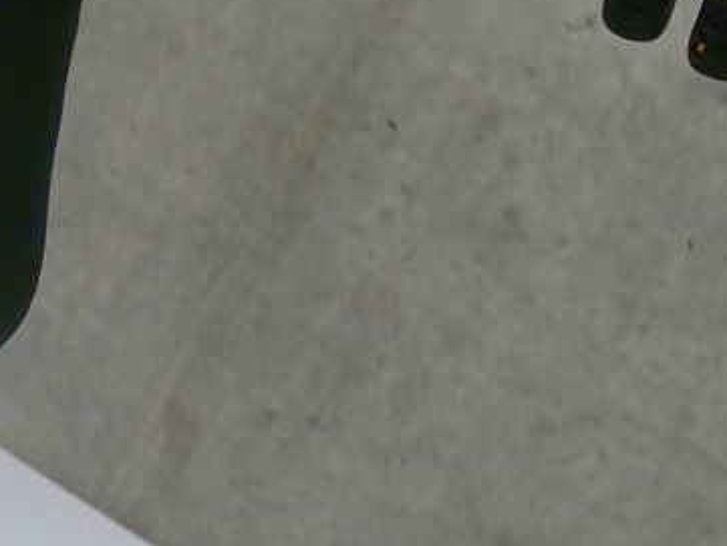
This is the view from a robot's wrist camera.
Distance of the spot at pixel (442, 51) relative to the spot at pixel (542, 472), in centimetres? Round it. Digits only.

36

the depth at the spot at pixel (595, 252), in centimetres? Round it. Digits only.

64

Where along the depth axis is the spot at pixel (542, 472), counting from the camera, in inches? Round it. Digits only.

25

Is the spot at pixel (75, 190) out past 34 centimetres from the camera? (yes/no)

yes

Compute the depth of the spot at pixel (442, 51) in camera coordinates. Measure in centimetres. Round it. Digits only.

67

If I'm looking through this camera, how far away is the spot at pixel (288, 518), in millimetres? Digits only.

691

